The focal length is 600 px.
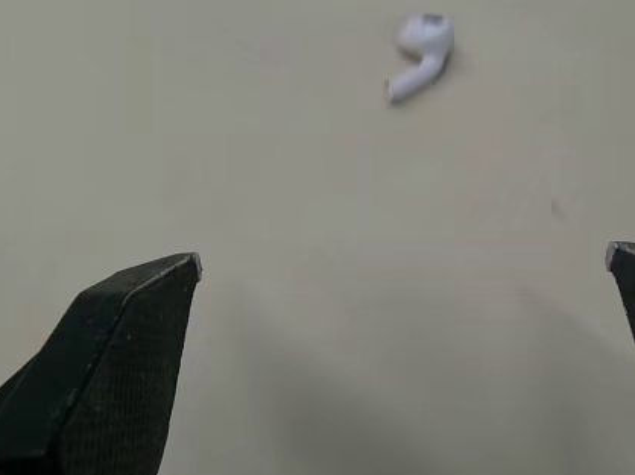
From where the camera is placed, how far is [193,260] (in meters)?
0.103

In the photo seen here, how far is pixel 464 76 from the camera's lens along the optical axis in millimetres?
183

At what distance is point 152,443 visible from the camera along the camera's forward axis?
84mm

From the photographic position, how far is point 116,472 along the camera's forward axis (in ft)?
0.233

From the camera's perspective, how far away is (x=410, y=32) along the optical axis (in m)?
0.183

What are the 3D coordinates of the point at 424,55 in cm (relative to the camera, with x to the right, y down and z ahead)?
(3.4, -5.7, 18.2)

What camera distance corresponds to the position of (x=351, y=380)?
11.7cm

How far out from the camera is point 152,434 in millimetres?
84

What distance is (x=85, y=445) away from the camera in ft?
0.211

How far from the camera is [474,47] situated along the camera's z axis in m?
0.187
